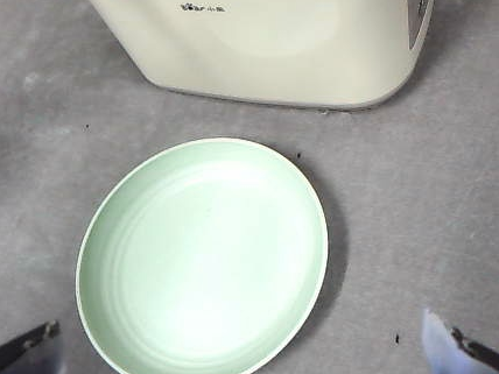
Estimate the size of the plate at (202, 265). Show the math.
Real size ≈ 19.8 cm
Edge pixels: (105, 360), (297, 168)
Size in pixels = √((297 − 105)² + (360 − 168)²) = 272 px
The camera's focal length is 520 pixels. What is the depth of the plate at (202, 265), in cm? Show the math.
Distance = focal length × real size ÷ size in pixels = 520 × 19.8 ÷ 272 = 37.9 cm
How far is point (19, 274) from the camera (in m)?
0.461
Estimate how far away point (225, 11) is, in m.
0.343
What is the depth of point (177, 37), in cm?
38.9
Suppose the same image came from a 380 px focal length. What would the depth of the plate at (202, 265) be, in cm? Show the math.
Distance = focal length × real size ÷ size in pixels = 380 × 19.8 ÷ 272 = 27.7 cm
